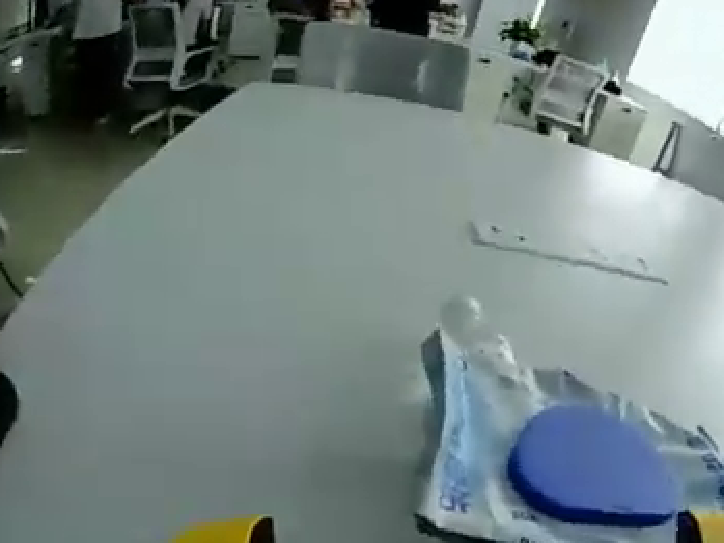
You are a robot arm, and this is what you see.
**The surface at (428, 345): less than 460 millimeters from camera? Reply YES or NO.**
YES.

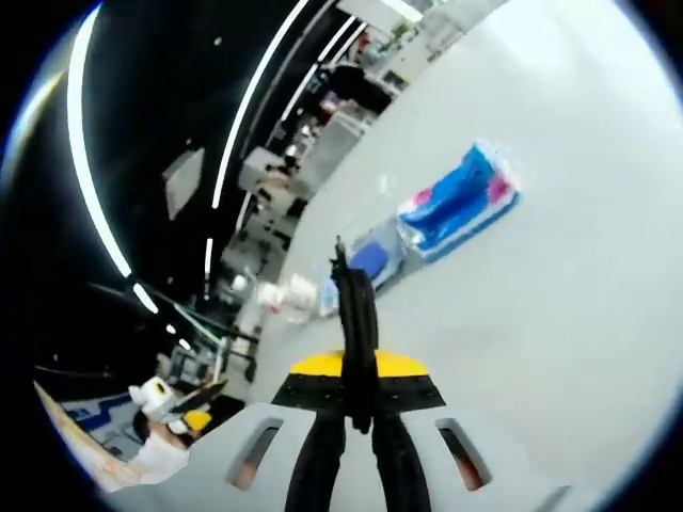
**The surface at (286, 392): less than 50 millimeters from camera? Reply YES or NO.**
NO.

